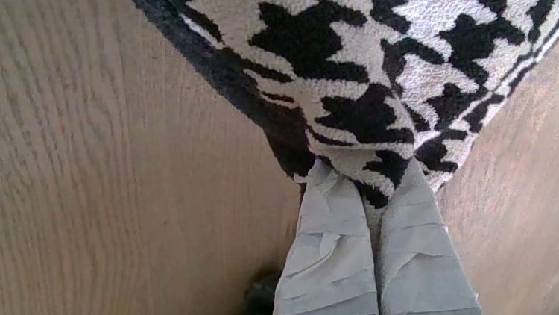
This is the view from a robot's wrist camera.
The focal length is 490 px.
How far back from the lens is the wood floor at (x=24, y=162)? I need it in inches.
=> About 12.7 in.
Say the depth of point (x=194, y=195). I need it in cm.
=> Roughly 41.5 cm.
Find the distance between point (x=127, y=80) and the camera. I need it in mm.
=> About 340 mm.
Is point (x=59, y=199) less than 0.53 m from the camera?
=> Yes
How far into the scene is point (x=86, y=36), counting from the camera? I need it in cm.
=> It's about 31.2 cm away.
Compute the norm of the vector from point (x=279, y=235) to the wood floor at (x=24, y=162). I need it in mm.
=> Just about 256 mm.
